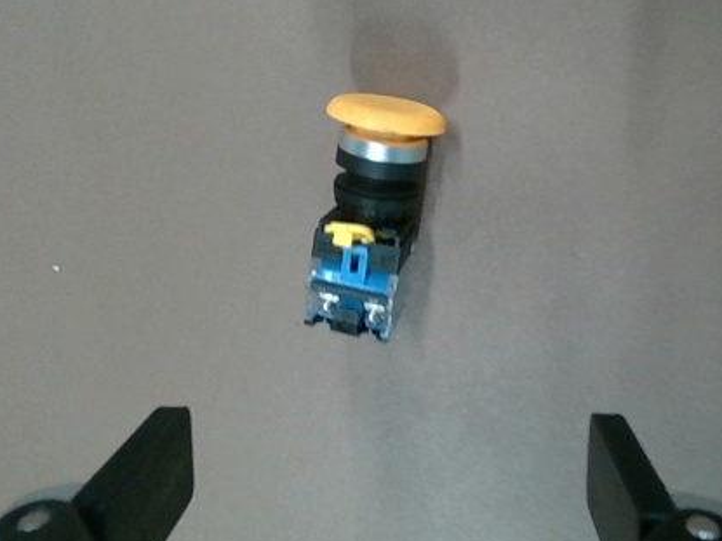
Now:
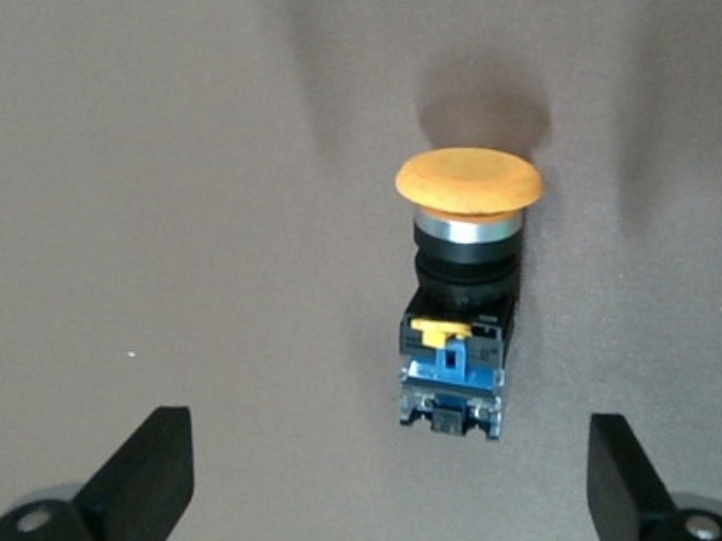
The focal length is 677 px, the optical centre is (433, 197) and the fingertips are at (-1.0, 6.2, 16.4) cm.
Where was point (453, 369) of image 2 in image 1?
[355, 273]
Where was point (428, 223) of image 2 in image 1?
[350, 143]
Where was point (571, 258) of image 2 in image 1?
[464, 200]
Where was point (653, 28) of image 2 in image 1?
[545, 16]
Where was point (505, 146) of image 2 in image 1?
[419, 98]
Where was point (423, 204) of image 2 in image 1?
[347, 122]
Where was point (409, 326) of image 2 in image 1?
[323, 230]
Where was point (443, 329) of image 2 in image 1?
[351, 230]
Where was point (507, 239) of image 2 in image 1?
[413, 164]
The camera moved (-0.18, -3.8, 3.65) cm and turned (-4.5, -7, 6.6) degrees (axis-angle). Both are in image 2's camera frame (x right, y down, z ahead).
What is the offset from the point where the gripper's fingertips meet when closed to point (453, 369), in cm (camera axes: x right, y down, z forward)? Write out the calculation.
In image 1: (355, 273)
Lens distortion: small
Corrected for the turn = (355, 273) rotated by (4.5, 7, -6.6) degrees = (444, 223)
Disparity in y = 223 - 369 = -146 px
Pixels from centre = 223 - 197 = 26 px
Depth = (focal length × move down - pixels from centre × move ahead) / disparity = (677 × (-3.8) - 26 × 3.65) / (-146) = (-2572.6 - 94.9) / (-146) = -2667.5 / (-146) = 18.3 cm
Right of the camera = (x - centre x) × depth / focal length = (453 - 433) × 18.3 / 677 = 0.5 cm
Down from the camera = (y - centre y) × depth / focal length = (369 - 197) × 18.3 / 677 = 4.6 cm
Offset = (right, down, depth) - fingertips = (0.5, 4.6, 18.3) - (-1.0, 6.2, 16.4) = (1.5, -1.6, 1.9) cm
If I closed now, would that point be between the fingertips? no
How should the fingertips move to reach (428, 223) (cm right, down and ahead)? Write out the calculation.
In image 1: (350, 143)
Lens distortion: small
Corrected for the turn = (350, 143) rotated by (4.5, 7, -6.6) degrees = (424, 95)
Disparity in y = 95 - 223 = -128 px
Pixels from centre = 95 - 197 = -102 px
Depth = (focal length × move down - pixels from centre × move ahead) / disparity = (677 × (-3.8) - (-102) × 3.65) / (-128) = (-2572.6 - (-372.3)) / (-128) = -2200.3 / (-128) = 17.2 cm
Right of the camera = (x - centre x) × depth / focal length = (428 - 433) × 17.2 / 677 = -0.1 cm
Down from the camera = (y - centre y) × depth / focal length = (223 - 197) × 17.2 / 677 = 0.7 cm
Offset = (right, down, depth) - fingertips = (-0.1, 0.7, 17.2) - (-1.0, 6.2, 16.4) = (0.9, -5.5, 0.8) cm
If I closed now, would that point be between the fingertips? no
